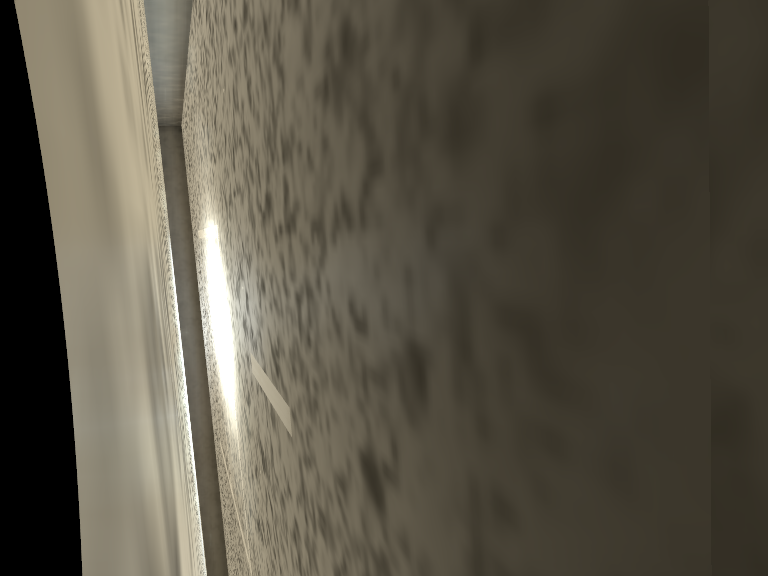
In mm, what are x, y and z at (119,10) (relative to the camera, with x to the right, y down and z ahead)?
(-35, -37, 75)

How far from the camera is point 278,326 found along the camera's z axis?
604mm

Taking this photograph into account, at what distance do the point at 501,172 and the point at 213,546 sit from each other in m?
3.077

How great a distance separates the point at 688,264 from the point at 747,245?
0.013 m

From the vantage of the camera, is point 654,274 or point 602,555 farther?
point 602,555

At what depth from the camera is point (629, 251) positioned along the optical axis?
0.129 meters

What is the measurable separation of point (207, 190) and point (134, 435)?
147.1 cm

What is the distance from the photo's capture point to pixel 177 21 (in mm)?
1358

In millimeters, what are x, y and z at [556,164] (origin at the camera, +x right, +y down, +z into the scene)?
(45, -32, 150)

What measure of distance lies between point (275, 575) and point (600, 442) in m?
0.860

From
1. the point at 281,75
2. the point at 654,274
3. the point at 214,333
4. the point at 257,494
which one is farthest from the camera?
the point at 214,333

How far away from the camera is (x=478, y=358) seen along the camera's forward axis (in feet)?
0.658

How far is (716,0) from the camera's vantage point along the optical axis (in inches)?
4.07

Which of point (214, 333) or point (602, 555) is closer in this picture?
point (602, 555)

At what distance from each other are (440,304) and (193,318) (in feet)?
8.672

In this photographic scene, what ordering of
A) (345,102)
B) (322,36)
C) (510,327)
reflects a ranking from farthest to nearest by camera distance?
(322,36) > (345,102) > (510,327)

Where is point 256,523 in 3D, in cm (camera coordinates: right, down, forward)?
(-24.3, 44.8, 108.8)

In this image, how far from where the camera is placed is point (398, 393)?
281 mm

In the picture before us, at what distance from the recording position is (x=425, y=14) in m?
0.212

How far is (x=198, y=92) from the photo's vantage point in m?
1.366

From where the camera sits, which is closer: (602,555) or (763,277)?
(763,277)

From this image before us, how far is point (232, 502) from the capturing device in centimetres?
181.2

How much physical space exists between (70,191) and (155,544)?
3.0 cm
